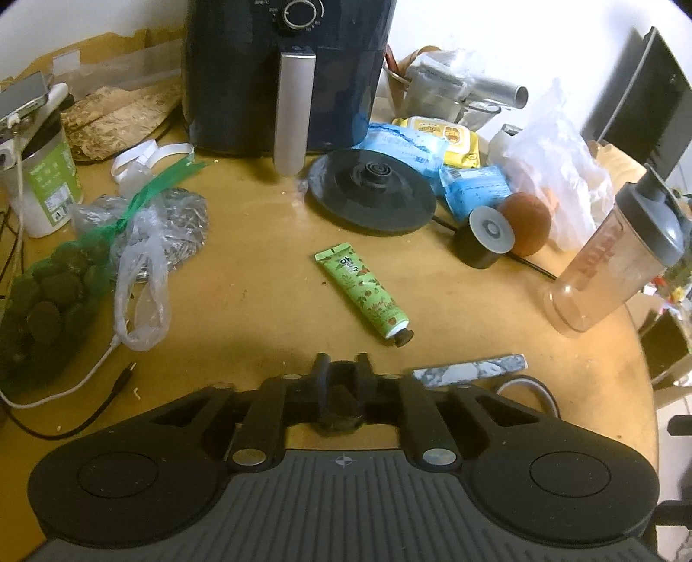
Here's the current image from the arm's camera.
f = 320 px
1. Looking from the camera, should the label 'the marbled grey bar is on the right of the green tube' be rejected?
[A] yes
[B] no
B
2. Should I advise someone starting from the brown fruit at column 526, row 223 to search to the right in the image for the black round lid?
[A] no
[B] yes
A
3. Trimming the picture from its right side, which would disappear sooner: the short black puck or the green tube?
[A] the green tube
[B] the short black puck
B
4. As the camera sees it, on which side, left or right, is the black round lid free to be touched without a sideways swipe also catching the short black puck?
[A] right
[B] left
B
